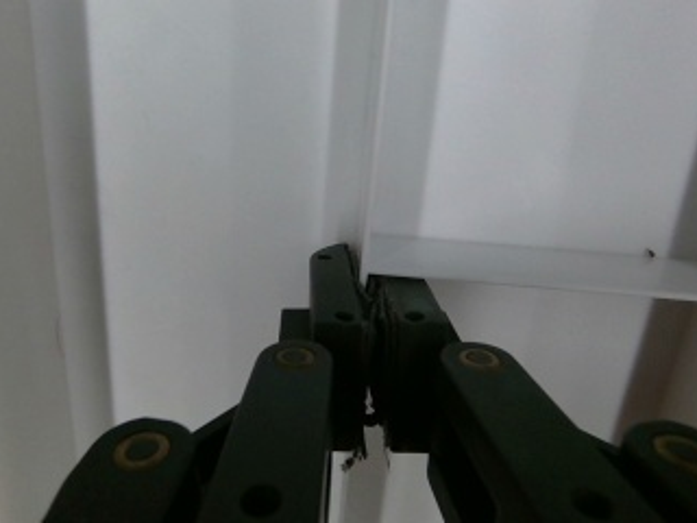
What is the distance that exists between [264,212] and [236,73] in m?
0.045

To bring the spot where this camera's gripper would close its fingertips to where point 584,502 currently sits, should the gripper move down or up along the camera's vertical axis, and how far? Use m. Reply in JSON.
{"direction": "down", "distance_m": 0.018}

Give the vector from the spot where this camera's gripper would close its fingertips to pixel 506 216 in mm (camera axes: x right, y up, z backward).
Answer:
(46, 21, -35)

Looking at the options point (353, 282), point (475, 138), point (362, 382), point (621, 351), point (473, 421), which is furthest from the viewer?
point (621, 351)

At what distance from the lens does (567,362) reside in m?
0.168

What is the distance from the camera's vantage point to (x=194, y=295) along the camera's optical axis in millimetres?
172

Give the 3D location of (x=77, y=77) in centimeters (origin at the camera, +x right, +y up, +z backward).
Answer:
(-9.0, 6.1, -15.0)

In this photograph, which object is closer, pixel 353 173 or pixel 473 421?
pixel 473 421

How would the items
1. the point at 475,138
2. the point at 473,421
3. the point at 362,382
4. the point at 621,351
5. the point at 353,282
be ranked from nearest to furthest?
the point at 473,421, the point at 362,382, the point at 353,282, the point at 475,138, the point at 621,351

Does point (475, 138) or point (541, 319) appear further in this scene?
point (541, 319)

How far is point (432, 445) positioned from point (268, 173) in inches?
4.15

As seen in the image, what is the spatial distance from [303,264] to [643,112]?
0.110 meters

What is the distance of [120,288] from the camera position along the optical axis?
0.170 m

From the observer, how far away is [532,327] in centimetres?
16.6

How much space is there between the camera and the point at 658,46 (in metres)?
0.124

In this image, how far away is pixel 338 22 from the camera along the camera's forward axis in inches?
5.06

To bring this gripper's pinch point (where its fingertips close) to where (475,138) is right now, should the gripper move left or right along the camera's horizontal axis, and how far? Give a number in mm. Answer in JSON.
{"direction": "right", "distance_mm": 35}

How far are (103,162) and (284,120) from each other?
67 millimetres

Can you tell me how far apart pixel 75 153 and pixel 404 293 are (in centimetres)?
13.1

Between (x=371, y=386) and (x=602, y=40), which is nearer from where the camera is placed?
(x=371, y=386)

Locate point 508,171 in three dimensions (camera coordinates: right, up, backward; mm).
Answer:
(47, 27, -143)

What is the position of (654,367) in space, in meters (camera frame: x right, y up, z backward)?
(0.102, -0.035, -0.164)

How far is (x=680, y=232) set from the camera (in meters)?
0.146

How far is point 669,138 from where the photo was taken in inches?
5.30

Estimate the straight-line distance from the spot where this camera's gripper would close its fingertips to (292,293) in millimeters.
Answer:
60

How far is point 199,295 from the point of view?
0.565 ft

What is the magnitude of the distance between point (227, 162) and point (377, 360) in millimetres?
98
